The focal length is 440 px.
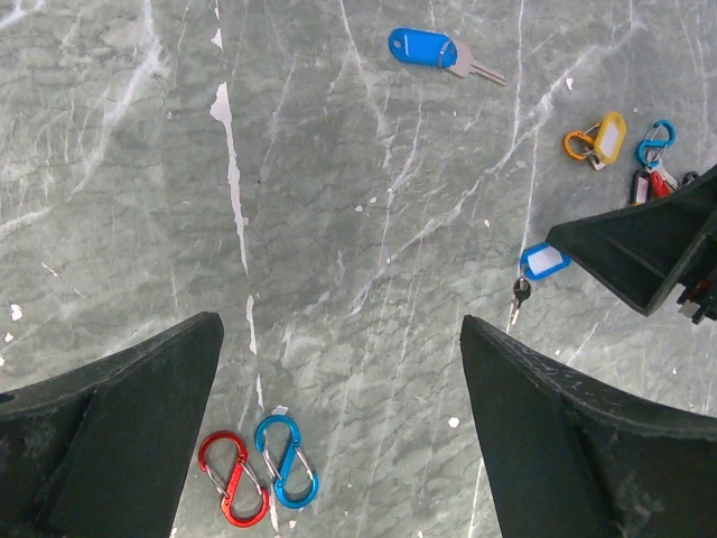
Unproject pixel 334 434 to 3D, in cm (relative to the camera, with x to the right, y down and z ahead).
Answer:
(-1.3, 9.0, 24.4)

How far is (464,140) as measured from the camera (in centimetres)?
29.1

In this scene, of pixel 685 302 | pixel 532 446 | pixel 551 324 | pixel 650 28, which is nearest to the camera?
pixel 532 446

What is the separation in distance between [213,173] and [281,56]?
7.9 cm

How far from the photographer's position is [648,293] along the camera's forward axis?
0.24 meters

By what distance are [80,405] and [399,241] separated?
8.23 inches

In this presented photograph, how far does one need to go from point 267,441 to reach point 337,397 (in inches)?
1.73

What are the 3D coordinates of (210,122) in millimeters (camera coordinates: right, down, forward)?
(-77, -78, 227)

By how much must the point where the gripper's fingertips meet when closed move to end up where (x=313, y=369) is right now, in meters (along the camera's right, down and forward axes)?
(-0.026, 0.035, 0.092)

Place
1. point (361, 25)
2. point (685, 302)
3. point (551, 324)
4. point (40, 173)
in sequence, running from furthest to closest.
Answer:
point (551, 324), point (361, 25), point (685, 302), point (40, 173)

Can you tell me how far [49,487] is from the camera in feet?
0.23

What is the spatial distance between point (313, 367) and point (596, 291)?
0.750 ft

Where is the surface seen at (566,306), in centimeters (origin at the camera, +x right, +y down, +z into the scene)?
(15.2, 2.5, 31.9)

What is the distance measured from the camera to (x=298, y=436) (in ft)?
0.76

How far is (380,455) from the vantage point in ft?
0.83

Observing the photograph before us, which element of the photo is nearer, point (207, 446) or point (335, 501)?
point (207, 446)

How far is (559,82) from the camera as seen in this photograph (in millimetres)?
330

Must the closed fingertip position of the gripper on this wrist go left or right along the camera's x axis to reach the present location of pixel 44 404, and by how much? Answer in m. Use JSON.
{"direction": "left", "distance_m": 0.055}

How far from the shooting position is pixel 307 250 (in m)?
0.24

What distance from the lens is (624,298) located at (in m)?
0.25

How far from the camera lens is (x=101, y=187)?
0.21 m

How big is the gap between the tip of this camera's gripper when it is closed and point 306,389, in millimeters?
105

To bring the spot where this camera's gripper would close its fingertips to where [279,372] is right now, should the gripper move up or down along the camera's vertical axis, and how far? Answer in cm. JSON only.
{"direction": "down", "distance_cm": 3.5}

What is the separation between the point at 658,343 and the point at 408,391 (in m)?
0.24

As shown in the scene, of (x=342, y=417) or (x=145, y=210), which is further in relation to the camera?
(x=342, y=417)

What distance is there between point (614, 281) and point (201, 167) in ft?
0.80

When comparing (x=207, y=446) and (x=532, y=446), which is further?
(x=207, y=446)
